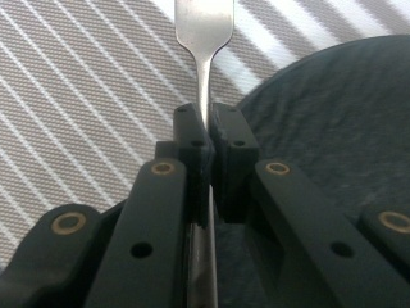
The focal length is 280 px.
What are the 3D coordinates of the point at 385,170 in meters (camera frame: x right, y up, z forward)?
(0.083, -0.007, 0.134)

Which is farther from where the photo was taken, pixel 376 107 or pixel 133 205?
pixel 376 107

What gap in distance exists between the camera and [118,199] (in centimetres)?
14.1

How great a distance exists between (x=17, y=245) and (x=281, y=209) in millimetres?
139

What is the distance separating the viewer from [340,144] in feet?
0.435

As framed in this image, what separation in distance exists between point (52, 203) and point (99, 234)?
0.316 feet

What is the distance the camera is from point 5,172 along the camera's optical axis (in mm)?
139

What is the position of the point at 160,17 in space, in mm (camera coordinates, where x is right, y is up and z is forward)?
(-24, 74, 149)

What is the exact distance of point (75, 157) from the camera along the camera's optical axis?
14.1cm

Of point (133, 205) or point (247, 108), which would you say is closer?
point (133, 205)

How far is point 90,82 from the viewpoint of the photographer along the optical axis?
14.5cm

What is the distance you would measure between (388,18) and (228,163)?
0.443 feet

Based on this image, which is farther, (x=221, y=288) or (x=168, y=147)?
(x=221, y=288)

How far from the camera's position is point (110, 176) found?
0.142m

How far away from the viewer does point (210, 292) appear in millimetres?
90

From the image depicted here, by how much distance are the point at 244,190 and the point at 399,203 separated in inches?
3.60

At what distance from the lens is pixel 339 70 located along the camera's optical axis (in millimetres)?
129
